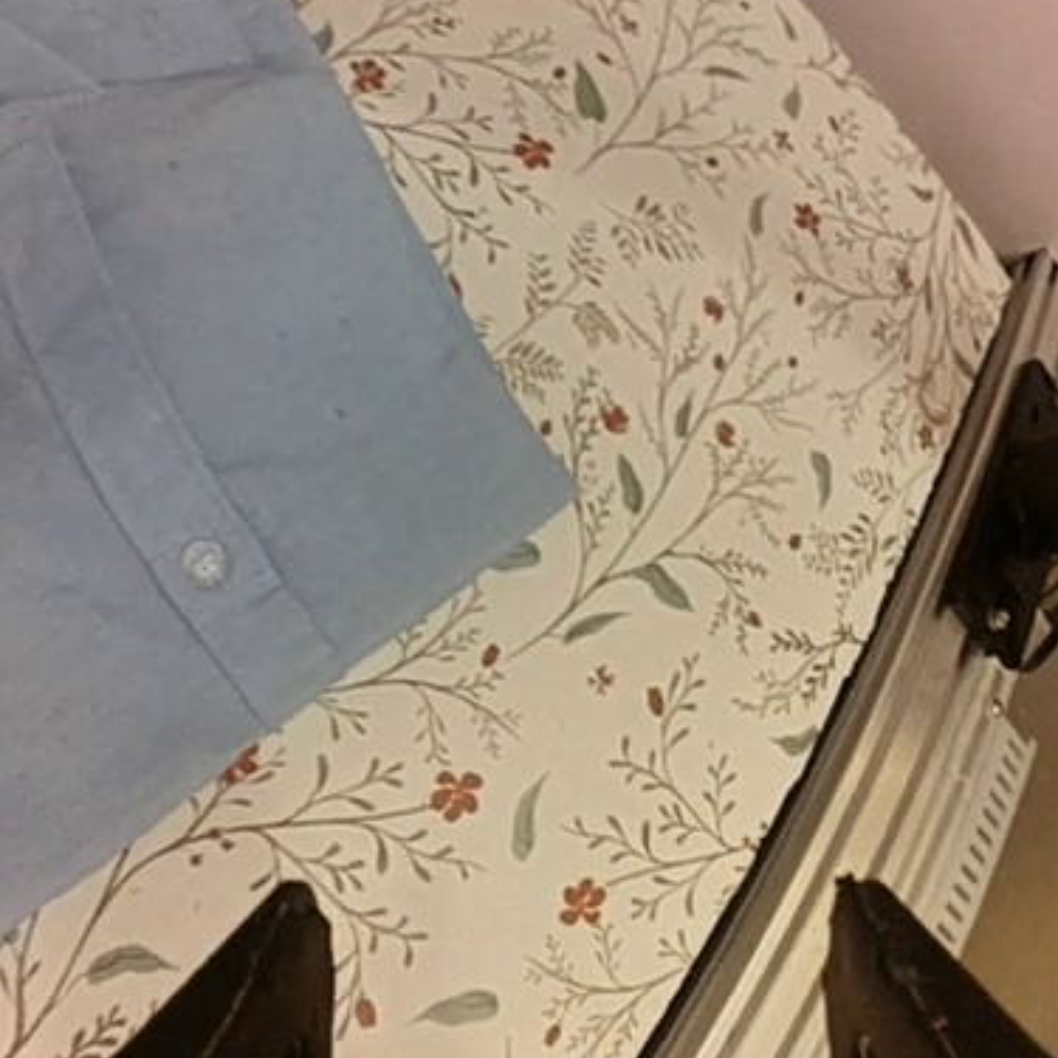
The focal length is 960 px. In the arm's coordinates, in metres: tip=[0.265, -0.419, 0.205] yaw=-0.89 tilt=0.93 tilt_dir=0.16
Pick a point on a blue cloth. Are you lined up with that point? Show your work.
Blue cloth: pixel (100, 418)
Where the gripper would land, going straight down: (200, 804)
Gap right in the image ≈ -0.041 m
Gap up in the image ≈ 0.110 m
Image right, in the arm's axes = (cos(yaw), sin(yaw)) = (cos(-0.89), sin(-0.89)) = (0.629, -0.777)
Image up, in the arm's axes = (-sin(yaw), cos(yaw)) = (0.777, 0.629)
Move = gap right × image right + gap up × image up = -0.041 × (0.629, -0.777) + 0.110 × (0.777, 0.629) = (0.060, 0.101) m
Goal = tip + move = (0.265, -0.419) + (0.060, 0.101) = (0.325, -0.318) m
Distance to move = √(0.060² + 0.101²) = 0.117 m
Lined up (within 0.02 m)? 0.117 ≥ 0.02, so no
